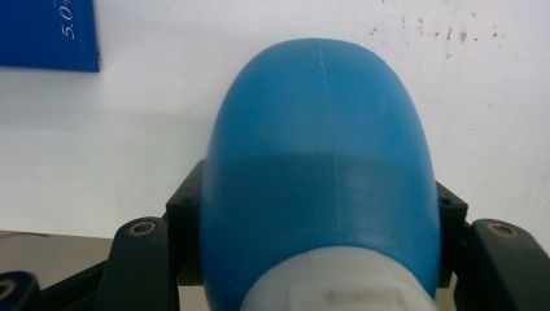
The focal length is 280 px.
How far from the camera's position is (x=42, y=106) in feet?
0.677

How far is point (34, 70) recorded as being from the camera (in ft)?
0.653

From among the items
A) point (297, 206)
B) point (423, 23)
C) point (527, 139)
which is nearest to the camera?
point (297, 206)

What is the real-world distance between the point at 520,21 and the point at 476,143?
0.292 ft

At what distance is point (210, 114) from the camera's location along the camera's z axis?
21.0 cm

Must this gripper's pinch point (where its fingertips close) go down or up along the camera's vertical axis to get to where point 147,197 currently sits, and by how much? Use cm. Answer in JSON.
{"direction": "down", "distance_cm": 2.6}

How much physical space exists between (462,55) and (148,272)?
238mm

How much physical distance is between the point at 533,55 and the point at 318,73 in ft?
0.718

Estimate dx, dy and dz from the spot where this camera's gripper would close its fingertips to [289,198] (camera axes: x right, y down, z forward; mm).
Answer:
(-6, 3, -48)

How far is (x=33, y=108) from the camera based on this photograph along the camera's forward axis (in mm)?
207

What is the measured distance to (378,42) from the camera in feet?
0.653

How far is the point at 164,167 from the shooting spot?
22.1cm

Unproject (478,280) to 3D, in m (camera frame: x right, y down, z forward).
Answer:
(0.046, 0.028, 0.063)

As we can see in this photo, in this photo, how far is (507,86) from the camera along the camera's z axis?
209mm

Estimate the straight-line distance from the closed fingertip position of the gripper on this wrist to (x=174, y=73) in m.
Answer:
0.138

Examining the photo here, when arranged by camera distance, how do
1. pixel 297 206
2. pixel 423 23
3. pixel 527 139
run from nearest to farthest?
pixel 297 206 < pixel 423 23 < pixel 527 139

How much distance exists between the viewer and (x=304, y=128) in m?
0.072

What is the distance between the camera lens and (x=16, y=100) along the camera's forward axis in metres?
0.205

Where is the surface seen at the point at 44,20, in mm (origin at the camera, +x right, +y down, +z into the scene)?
(-123, -73, 149)

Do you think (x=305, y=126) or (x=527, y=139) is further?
(x=527, y=139)

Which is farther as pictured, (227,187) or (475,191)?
(475,191)

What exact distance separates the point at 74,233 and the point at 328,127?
25.6 cm

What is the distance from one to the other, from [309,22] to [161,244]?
7.06 inches

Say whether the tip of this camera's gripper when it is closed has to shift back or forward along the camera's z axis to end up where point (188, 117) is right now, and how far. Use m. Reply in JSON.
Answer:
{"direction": "forward", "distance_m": 0.097}

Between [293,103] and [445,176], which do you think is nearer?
[293,103]

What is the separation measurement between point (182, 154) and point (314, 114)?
0.167 metres

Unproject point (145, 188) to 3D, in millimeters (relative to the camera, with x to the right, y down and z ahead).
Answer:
(-104, 26, 225)
